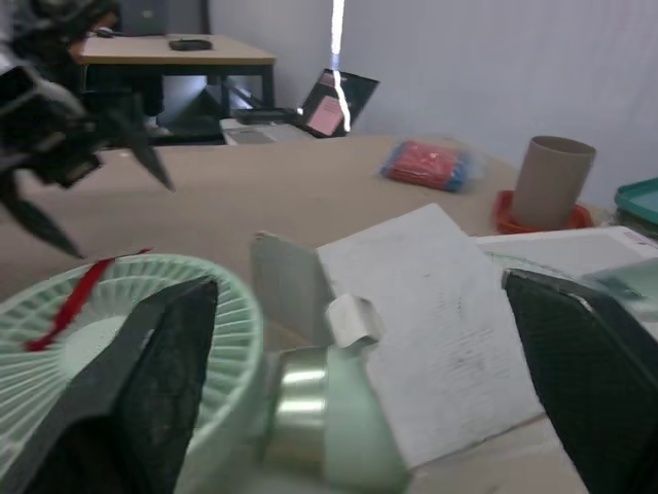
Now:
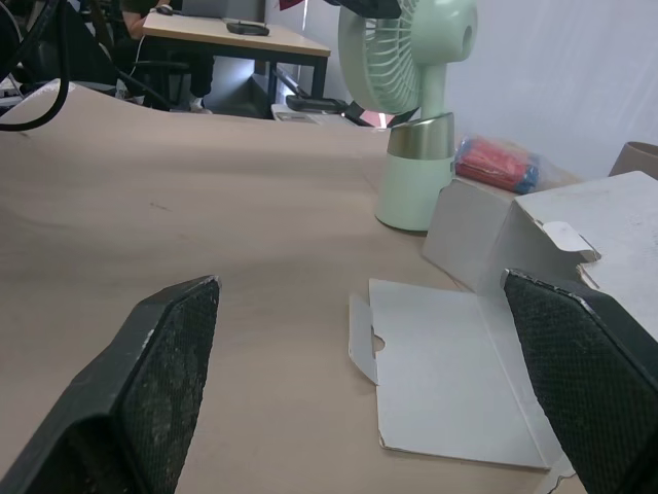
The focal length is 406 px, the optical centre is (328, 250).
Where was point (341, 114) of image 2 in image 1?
[291, 123]
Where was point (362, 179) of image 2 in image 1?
[296, 198]
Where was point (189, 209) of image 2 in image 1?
[123, 255]
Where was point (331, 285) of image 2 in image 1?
hidden
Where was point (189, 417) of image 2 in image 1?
on the gripper
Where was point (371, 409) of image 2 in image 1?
hidden
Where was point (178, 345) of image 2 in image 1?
on the gripper
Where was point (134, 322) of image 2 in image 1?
on the gripper
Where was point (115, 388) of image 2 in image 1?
on the gripper
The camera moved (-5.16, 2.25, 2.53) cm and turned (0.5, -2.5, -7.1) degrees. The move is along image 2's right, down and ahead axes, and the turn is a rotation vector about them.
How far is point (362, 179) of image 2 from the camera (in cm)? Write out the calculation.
Match in image 1: (296, 198)
Lens distortion: small
Without the rotation = (296, 198) rotated by (-0.5, 2.5, 7.1) degrees = (320, 199)
Parallax in x = 320 - 362 = -42 px
Pixels from centre = 320 - 328 = -8 px
Depth = (focal length · move right - pixels from centre · move ahead) / parallax = (406 · (-5.16) - (-8) · 2.53) / (-42) = (-2094.96 - (-20.24)) / (-42) = -2074.72 / (-42) = 49.4 cm
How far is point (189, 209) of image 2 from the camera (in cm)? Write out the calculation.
Match in image 1: (123, 255)
Lens distortion: small
Without the rotation = (123, 255) rotated by (-0.5, 2.5, 7.1) degrees = (145, 235)
Parallax in x = 145 - 189 = -44 px
Pixels from centre = 145 - 328 = -183 px
Depth = (focal length · move right - pixels from centre · move ahead) / parallax = (406 · (-5.16) - (-183) · 2.53) / (-44) = (-2094.96 - (-462.99)) / (-44) = -1631.97 / (-44) = 37.1 cm
